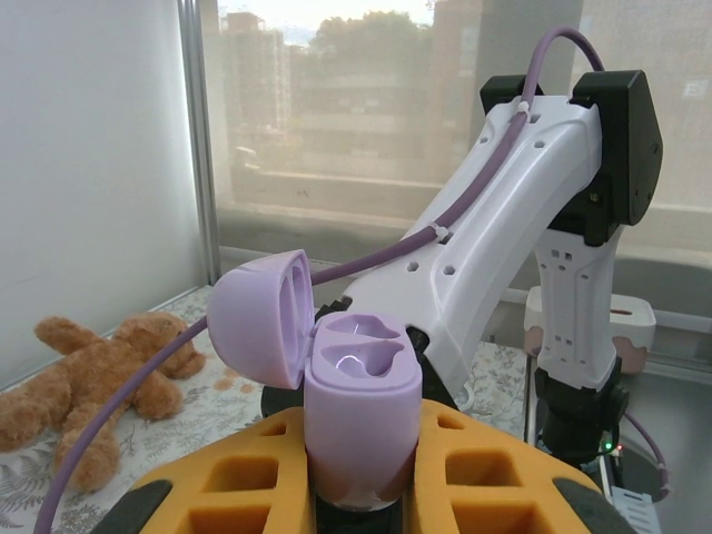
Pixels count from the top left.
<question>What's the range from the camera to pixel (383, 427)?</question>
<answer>0.066 m</answer>
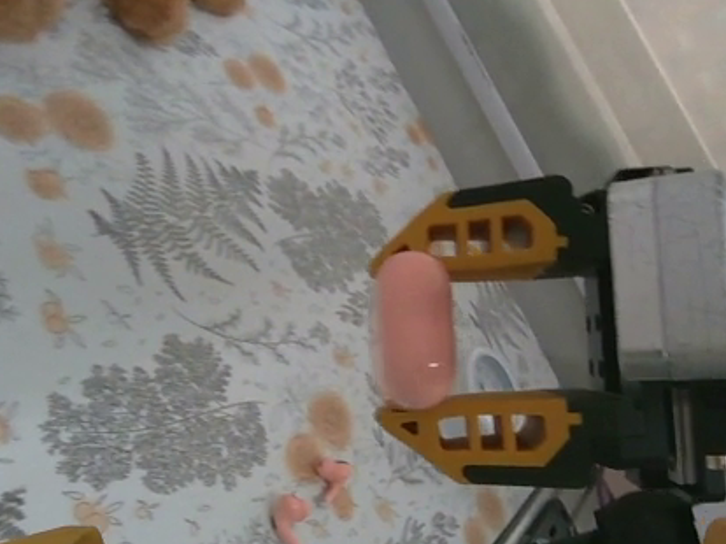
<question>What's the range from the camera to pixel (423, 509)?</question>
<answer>0.481 m</answer>
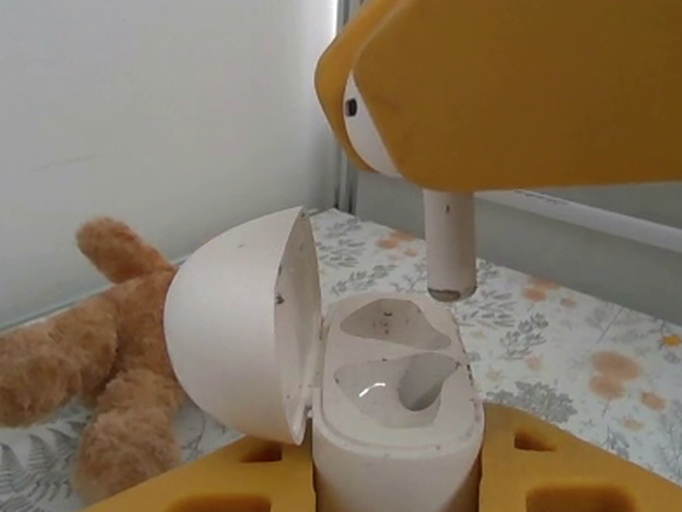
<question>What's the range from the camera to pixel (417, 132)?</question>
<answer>0.065 m</answer>
